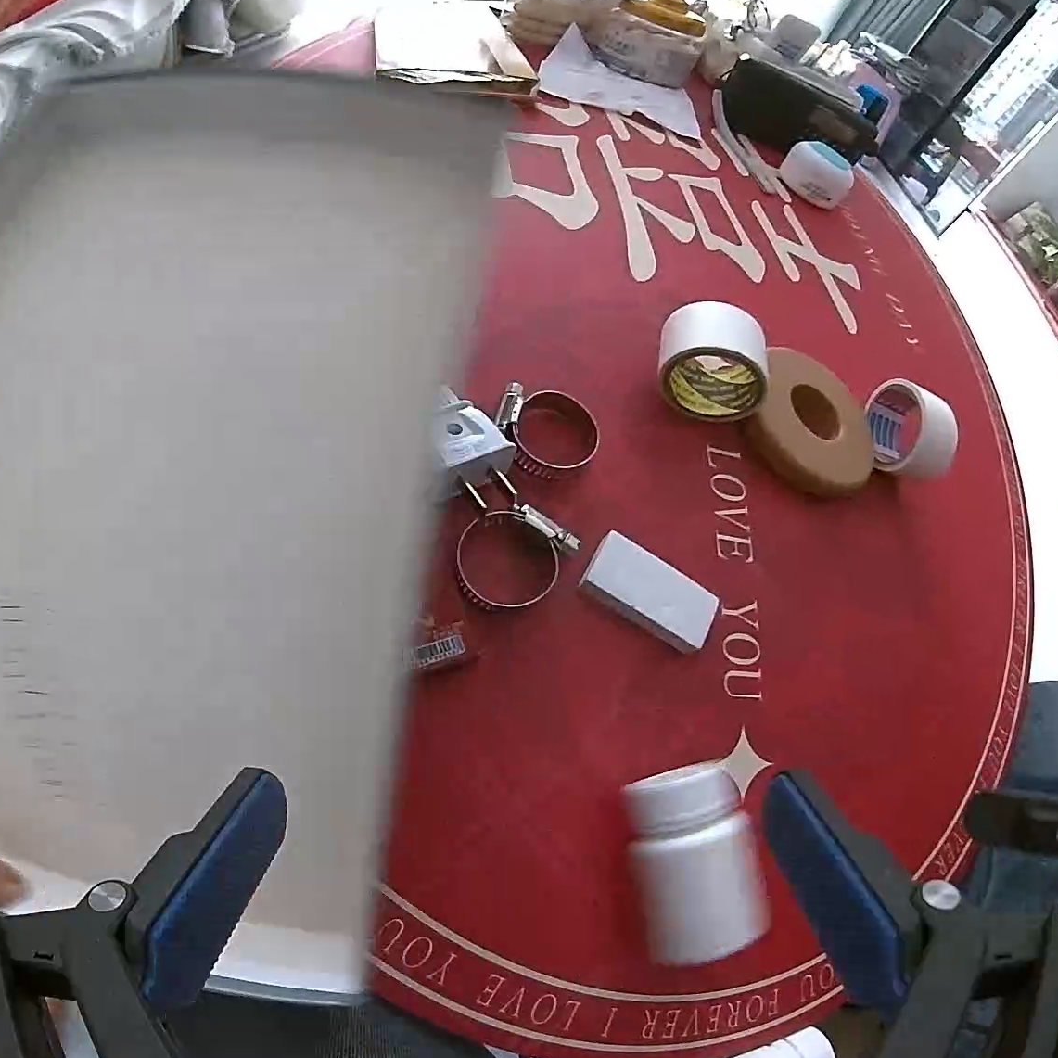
### If the arm on the image's left takes whichever of the two is further left, which does it take, the white pill bottle at (693, 870) or the grey plug?
The grey plug.

### With scissors working down from the picture's top, which of the grey plug or the white pill bottle at (693, 870) do they reach first?
The grey plug.

### A robot computes the horizontal offset from the grey block at (649, 592) to the grey plug in image pixels, with x increasing rightward. Is that offset positive or negative?
Negative.

